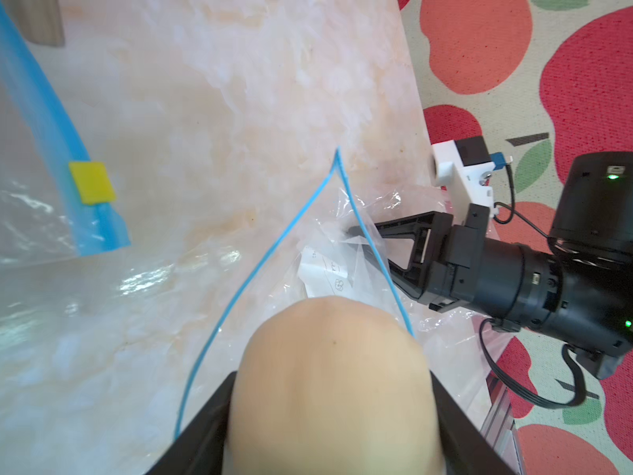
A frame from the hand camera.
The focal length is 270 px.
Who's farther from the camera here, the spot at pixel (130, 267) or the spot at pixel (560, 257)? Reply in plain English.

Of the spot at pixel (130, 267) and the spot at pixel (560, 257), the one farther from the camera is the spot at pixel (560, 257).

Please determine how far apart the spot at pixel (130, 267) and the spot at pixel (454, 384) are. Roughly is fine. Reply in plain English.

The 3D distance between the spot at pixel (130, 267) and the spot at pixel (454, 384) comes to 0.38 m.

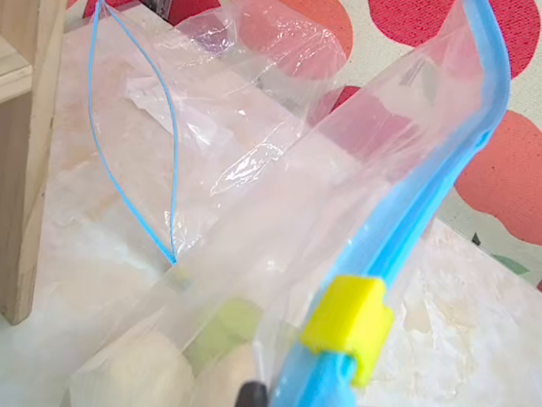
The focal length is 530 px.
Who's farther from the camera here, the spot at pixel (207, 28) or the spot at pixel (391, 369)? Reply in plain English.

Of the spot at pixel (207, 28) and the spot at pixel (391, 369), the one farther from the camera is the spot at pixel (207, 28).

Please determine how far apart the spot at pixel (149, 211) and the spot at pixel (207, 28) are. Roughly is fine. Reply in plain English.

The 3D distance between the spot at pixel (149, 211) and the spot at pixel (207, 28) comes to 0.26 m.

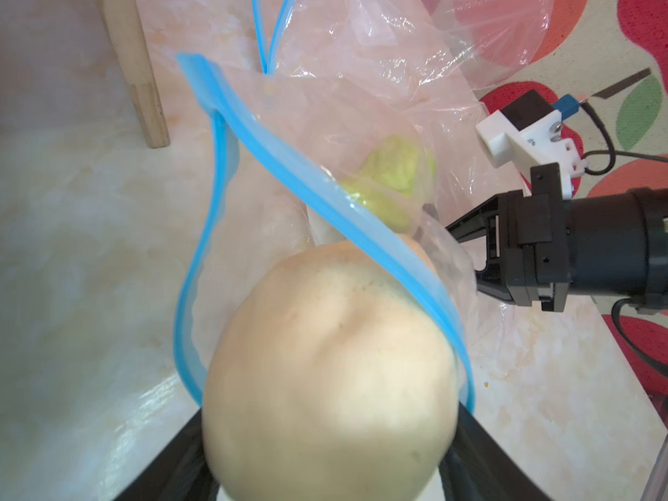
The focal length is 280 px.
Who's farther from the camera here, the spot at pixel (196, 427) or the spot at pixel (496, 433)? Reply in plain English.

Of the spot at pixel (196, 427) and the spot at pixel (496, 433), the one farther from the camera is the spot at pixel (496, 433).

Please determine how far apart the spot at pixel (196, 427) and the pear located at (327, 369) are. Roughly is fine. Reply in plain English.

The 3D distance between the spot at pixel (196, 427) and the pear located at (327, 369) comes to 0.04 m.

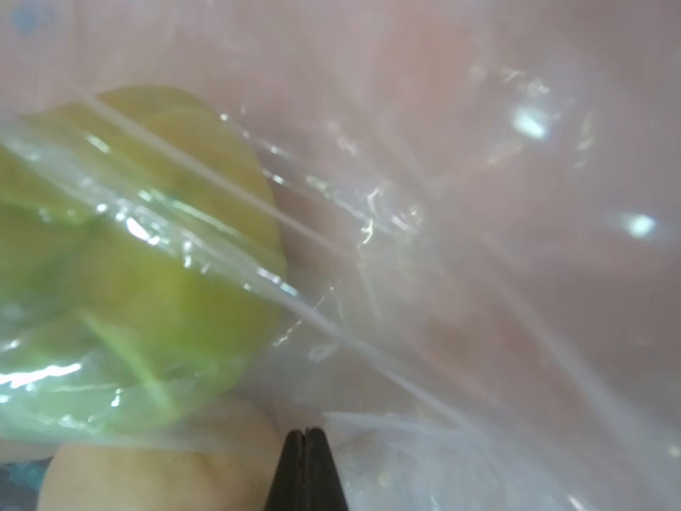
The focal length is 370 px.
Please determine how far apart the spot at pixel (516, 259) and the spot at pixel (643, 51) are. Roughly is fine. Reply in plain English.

The 3D distance between the spot at pixel (516, 259) and the spot at pixel (643, 51) comes to 0.04 m.

